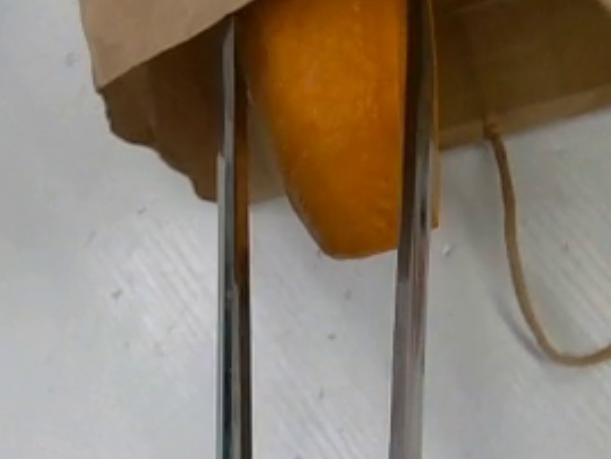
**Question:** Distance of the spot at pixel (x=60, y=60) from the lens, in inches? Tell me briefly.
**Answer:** Looks like 13.8in.

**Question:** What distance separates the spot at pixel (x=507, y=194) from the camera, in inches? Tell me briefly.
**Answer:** It's 11.9in away.

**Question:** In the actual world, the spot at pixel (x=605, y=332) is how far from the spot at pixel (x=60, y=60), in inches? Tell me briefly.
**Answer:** Best guess: 8.8in.

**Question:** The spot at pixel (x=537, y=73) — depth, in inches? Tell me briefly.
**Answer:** I'd estimate 11.9in.

